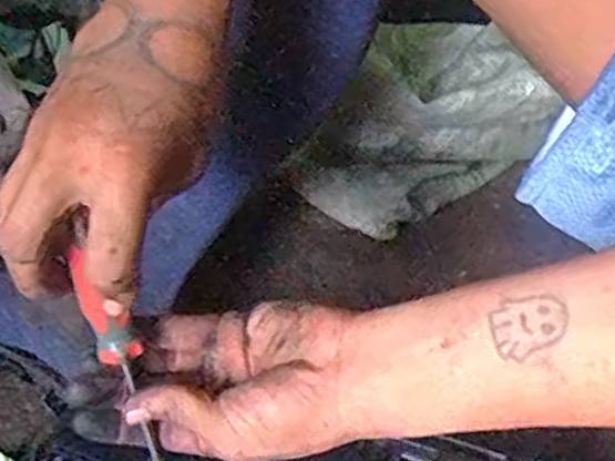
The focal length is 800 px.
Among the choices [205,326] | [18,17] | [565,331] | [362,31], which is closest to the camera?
[565,331]

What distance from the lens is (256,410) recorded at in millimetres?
358

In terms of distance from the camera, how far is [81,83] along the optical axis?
1.036 ft

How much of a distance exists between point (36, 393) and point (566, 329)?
18.10 inches

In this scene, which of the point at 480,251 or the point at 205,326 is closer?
the point at 205,326

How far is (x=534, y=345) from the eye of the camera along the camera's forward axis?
12.09 inches

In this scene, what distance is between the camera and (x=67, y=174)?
1.010 ft

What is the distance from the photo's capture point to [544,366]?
0.30m

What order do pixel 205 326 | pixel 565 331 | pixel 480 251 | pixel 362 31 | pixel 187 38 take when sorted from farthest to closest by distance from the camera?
pixel 480 251 → pixel 362 31 → pixel 205 326 → pixel 187 38 → pixel 565 331

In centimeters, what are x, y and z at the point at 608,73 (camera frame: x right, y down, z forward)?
(14.6, -7.6, 39.1)

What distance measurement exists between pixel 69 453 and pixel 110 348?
14.2 centimetres

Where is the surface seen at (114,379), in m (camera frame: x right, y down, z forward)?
(-0.094, 0.073, 0.388)

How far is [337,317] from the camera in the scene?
0.37 metres

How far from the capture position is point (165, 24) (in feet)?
1.08

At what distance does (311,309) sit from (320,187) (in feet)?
1.36

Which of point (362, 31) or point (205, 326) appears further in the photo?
point (362, 31)

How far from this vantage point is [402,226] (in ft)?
2.43

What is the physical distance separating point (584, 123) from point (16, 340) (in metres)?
0.45

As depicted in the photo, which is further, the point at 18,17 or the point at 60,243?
the point at 18,17

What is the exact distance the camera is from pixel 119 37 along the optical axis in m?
0.33

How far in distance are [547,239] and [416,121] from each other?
0.568ft

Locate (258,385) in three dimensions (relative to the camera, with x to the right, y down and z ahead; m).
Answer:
(-0.022, 0.071, 0.367)

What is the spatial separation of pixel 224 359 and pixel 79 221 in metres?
0.12
